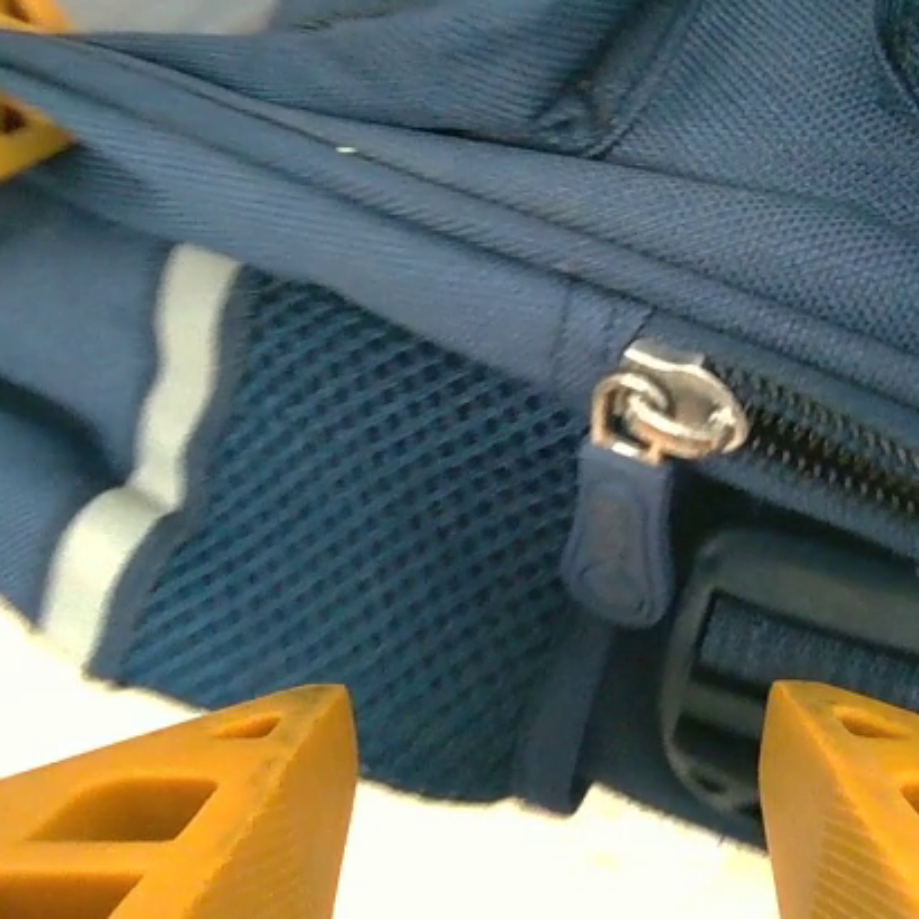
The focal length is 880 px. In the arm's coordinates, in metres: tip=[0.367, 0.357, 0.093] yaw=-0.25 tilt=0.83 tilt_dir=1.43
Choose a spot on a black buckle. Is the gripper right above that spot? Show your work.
Black buckle: at (828, 660)
Where the gripper would land: (580, 728)
Offset right in the image ≈ 0.029 m
Offset up in the image ≈ 0.007 m
Image right, in the arm's axes = (cos(yaw), sin(yaw)) = (cos(-0.25), sin(-0.25)) = (0.969, -0.247)
Image up, in the arm's axes = (-sin(yaw), cos(yaw)) = (0.247, 0.969)
Move = offset right × image right + offset up × image up = 0.029 × (0.969, -0.247) + 0.007 × (0.247, 0.969) = (0.030, 0.000) m
Goal = tip + move = (0.367, 0.357) + (0.030, 0.000) = (0.397, 0.357) m
Length of the move = √(0.030² + 0.000²) = 0.030 m
Lined up (within 0.02 m)? 0.030 ≥ 0.02, so no
